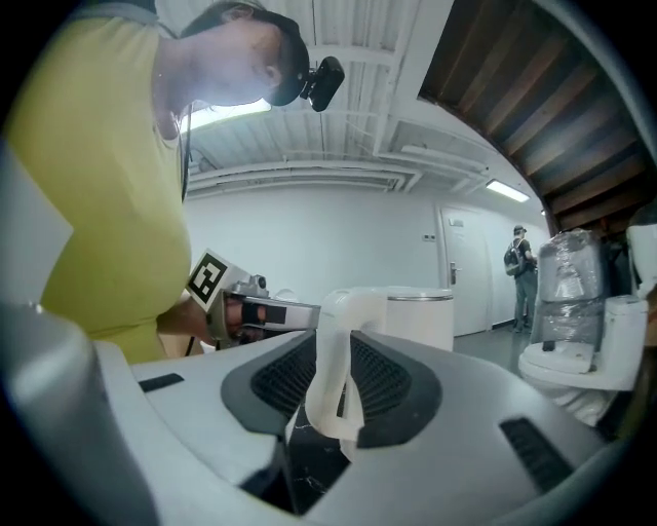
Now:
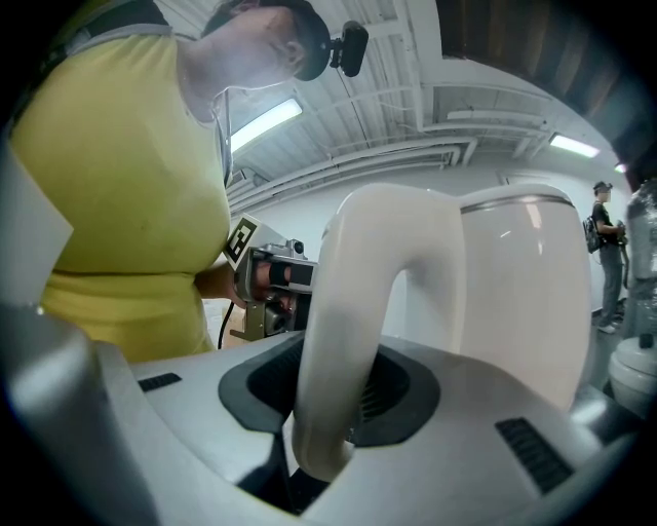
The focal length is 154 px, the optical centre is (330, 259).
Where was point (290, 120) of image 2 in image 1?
[254, 114]
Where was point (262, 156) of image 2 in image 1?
[215, 142]
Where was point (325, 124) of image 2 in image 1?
[288, 126]
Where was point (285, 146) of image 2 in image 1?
[242, 137]
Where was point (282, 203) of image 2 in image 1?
[226, 196]
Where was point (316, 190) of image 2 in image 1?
[264, 189]
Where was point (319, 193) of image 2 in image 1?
[267, 193]
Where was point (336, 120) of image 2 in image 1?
[299, 125]
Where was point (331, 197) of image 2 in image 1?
[277, 199]
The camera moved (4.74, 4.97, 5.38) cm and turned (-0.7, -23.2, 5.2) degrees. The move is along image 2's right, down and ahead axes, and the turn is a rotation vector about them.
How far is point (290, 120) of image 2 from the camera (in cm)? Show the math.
Same point in image 1: (254, 114)
Lens distortion: too large to triangulate
Depth ≈ 155.8 cm
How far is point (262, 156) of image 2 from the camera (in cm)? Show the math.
Same point in image 1: (215, 142)
Lens distortion: too large to triangulate
Depth ≈ 217.8 cm
